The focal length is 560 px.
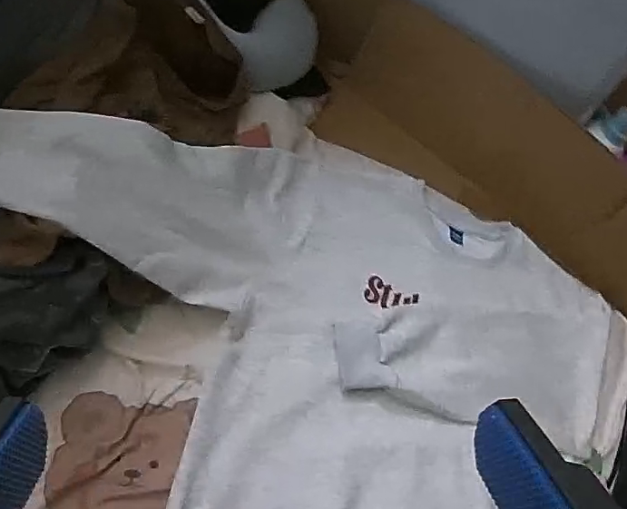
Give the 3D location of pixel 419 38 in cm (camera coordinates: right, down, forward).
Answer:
(17.2, -33.7, 82.0)

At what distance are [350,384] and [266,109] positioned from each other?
0.39 meters

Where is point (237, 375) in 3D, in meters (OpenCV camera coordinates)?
(-0.090, 0.144, 0.649)

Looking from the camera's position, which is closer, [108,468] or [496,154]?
[108,468]

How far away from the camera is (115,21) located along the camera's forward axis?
2.010 feet

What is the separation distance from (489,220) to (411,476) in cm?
45.5

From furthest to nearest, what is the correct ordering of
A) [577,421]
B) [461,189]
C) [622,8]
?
1. [461,189]
2. [577,421]
3. [622,8]

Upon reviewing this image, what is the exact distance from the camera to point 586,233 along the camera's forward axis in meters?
0.86

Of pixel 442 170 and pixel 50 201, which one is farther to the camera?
pixel 442 170

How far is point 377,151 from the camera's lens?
2.990 ft

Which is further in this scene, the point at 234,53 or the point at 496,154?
the point at 496,154

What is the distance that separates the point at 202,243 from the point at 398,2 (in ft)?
1.57

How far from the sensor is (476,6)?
0.75 meters

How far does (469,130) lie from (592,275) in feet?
1.12

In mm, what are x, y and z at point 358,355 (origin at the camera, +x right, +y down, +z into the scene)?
(58, 127, 694)

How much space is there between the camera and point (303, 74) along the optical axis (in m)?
0.86

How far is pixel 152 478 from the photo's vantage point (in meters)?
0.56

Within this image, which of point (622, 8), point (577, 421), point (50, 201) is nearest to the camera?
point (50, 201)

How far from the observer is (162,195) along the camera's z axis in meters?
0.64

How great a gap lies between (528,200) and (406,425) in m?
0.45

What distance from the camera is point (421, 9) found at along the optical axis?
78.2 centimetres

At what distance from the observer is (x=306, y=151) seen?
2.710 ft

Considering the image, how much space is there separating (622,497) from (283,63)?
0.83 meters
